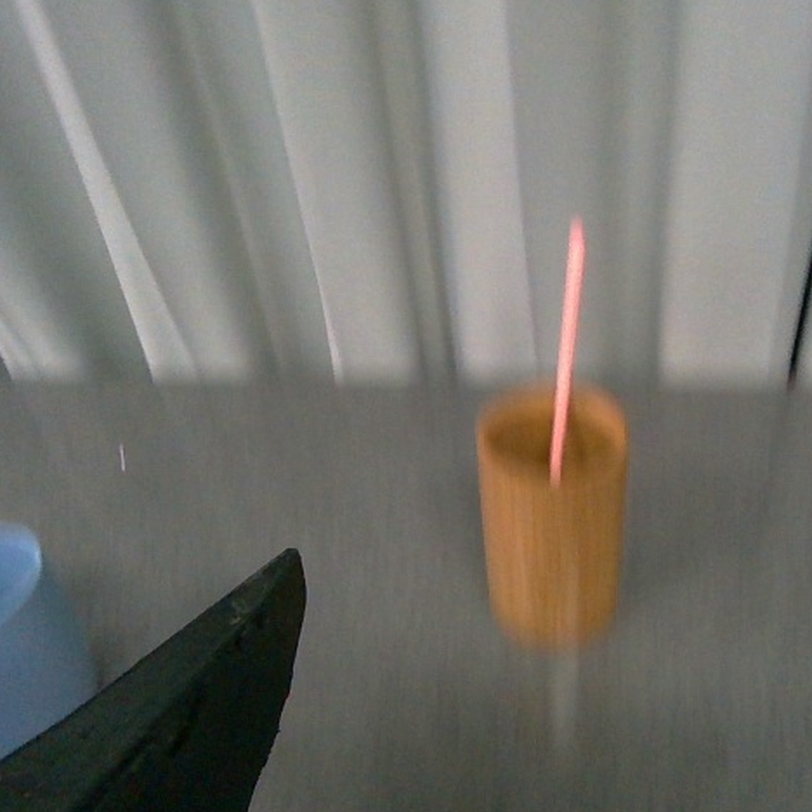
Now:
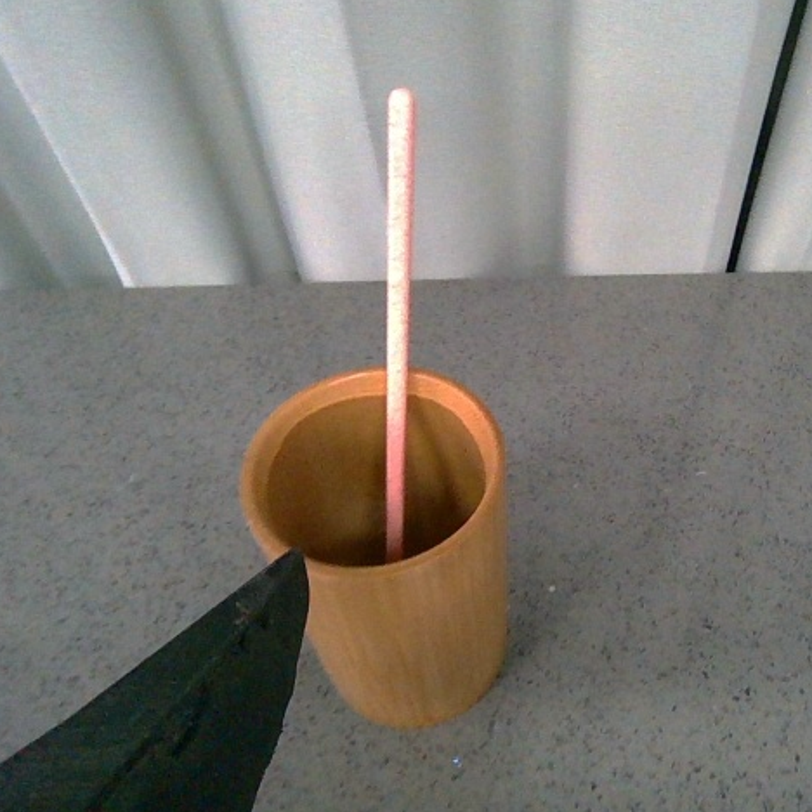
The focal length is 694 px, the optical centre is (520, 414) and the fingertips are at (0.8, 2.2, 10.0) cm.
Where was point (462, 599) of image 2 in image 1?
[593, 544]
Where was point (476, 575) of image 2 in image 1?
[603, 528]
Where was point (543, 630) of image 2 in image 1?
[643, 606]
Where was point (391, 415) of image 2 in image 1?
[555, 430]
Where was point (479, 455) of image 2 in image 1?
[613, 444]
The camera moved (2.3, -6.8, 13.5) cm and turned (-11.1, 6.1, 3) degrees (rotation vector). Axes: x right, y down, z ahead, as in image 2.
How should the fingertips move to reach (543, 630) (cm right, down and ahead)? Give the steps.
Match in image 1: (643, 606)
Lens distortion: small
Corrected for the turn = (643, 606) rotated by (11.1, -6.1, -3) degrees = (571, 461)
Parallax in y = 461 - 630 = -169 px
Pixels from centre = 461 - 414 = 47 px
Depth = (focal length * move down - pixels from centre * move ahead) / parallax = (694 * (-6.8) - 47 * 13.5) / (-169) = (-4719.2 - 634.5) / (-169) = -5353.7 / (-169) = 31.7 cm
Right of the camera = (x - centre x) * depth / focal length = (543 - 520) * 31.7 / 694 = 1.1 cm
Down from the camera = (y - centre y) * depth / focal length = (630 - 414) * 31.7 / 694 = 9.9 cm
From the fingertips = (right, down, depth) - fingertips = (1.1, 9.9, 31.7) - (0.8, 2.2, 10.0) = (0.3, 7.7, 21.7) cm
Between the fingers? no
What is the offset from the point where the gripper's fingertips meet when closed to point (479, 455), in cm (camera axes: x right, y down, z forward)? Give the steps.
Match in image 1: (613, 444)
Lens distortion: small
Corrected for the turn = (613, 444) rotated by (11.1, -6.1, -3) degrees = (537, 306)
Parallax in y = 306 - 455 = -149 px
Pixels from centre = 306 - 414 = -108 px
Depth = (focal length * move down - pixels from centre * move ahead) / parallax = (694 * (-6.8) - (-108) * 13.5) / (-149) = (-4719.2 - (-1458)) / (-149) = -3261.2 / (-149) = 21.9 cm
Right of the camera = (x - centre x) * depth / focal length = (479 - 520) * 21.9 / 694 = -1.3 cm
Down from the camera = (y - centre y) * depth / focal length = (455 - 414) * 21.9 / 694 = 1.3 cm
From the fingertips = (right, down, depth) - fingertips = (-1.3, 1.3, 21.9) - (0.8, 2.2, 10.0) = (-2.1, -0.9, 11.9) cm
Between the fingers? no
